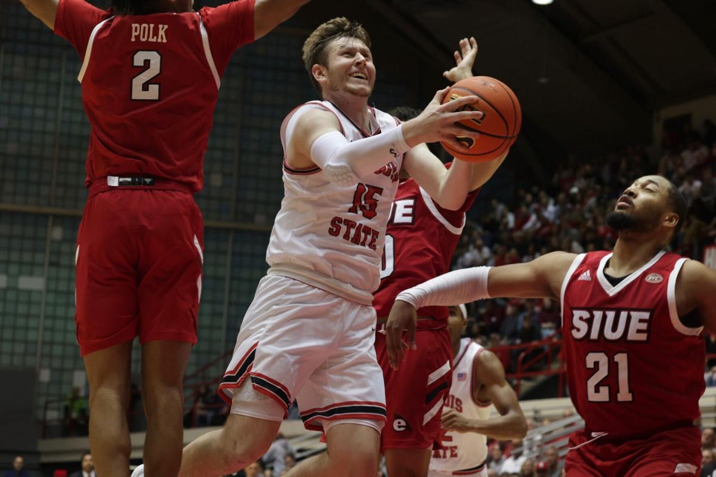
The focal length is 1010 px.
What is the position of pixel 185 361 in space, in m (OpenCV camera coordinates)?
(-0.71, 0.51, 4.16)

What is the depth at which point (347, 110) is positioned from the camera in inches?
190

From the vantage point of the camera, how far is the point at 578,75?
2264cm

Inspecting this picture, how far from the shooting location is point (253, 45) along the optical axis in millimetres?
24359

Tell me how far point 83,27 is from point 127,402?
5.36ft

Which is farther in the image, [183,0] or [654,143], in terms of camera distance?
[654,143]

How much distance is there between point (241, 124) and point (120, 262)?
20.4m

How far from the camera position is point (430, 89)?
25.4 m

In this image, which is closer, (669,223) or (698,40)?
(669,223)

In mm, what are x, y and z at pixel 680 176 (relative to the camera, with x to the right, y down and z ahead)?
(6166, -1181, 19219)

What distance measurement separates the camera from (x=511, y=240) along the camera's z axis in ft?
73.8

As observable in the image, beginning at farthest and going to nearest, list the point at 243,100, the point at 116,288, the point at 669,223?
the point at 243,100 → the point at 669,223 → the point at 116,288

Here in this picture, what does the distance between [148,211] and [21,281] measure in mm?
19950

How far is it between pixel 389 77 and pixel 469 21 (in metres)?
3.66

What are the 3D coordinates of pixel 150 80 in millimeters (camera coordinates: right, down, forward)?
(-876, -667, 4234)

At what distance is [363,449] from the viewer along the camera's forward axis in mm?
4434

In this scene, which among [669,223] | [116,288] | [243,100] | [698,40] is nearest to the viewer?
[116,288]

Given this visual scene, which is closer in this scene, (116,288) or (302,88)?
(116,288)

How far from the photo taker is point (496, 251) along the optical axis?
22.4m

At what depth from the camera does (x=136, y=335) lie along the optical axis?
416 cm

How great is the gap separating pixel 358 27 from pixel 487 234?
18.4 metres

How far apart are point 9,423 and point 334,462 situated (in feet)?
62.7

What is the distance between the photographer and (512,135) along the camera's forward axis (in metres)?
4.27
